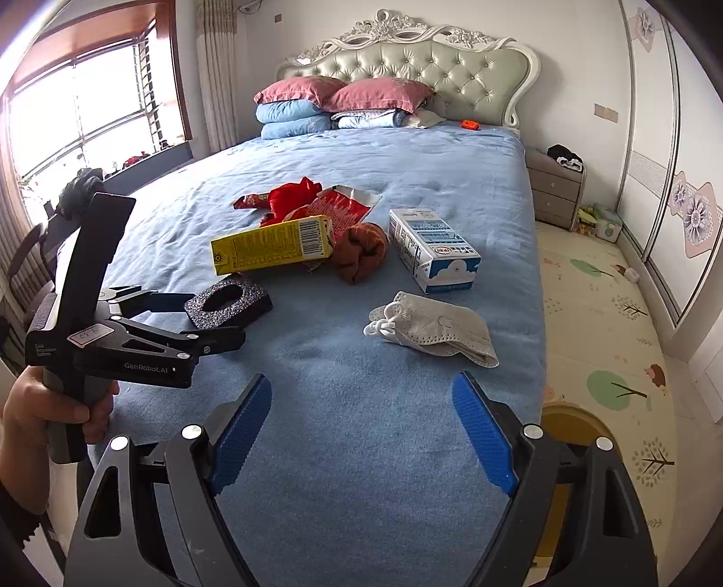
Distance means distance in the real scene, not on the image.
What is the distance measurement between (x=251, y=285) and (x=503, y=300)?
23.2 cm

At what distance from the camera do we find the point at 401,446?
0.14 m

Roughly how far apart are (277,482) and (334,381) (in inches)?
2.97

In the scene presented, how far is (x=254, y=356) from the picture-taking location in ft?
0.64

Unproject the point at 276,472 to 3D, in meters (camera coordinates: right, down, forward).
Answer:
(-0.046, 0.093, 0.128)

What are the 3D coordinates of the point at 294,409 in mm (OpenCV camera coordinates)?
(-41, 66, 161)

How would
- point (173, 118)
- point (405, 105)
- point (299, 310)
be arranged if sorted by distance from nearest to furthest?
point (299, 310), point (405, 105), point (173, 118)

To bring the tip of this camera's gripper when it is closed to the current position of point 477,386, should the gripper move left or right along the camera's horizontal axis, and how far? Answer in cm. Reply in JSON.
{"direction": "right", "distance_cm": 4.5}

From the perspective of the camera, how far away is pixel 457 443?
0.14 meters

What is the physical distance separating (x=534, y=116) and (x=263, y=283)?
2068 millimetres

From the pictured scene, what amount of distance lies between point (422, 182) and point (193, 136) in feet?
7.71

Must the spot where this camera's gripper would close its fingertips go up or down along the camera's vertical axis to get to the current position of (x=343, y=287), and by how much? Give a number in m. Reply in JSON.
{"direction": "up", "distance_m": 0.051}

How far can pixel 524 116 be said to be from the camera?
4.352ft

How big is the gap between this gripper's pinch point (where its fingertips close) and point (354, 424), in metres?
0.04

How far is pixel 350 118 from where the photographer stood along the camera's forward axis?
1.46 m

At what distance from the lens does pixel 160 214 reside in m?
0.60

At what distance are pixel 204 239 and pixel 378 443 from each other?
0.40m

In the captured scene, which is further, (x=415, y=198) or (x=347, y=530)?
(x=415, y=198)

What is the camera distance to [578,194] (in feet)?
3.92

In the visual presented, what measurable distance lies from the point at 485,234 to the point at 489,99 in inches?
67.29

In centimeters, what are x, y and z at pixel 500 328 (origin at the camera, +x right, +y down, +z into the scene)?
(11.6, 2.0, 20.8)

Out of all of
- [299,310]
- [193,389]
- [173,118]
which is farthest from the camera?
[173,118]

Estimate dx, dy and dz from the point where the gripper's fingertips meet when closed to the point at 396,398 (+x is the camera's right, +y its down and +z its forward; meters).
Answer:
(0.022, 0.023, 0.036)

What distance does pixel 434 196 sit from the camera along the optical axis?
0.44 meters

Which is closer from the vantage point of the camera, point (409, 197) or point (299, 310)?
point (299, 310)

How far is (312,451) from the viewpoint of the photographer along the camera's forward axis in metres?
0.14

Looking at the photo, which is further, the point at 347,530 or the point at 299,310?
the point at 299,310
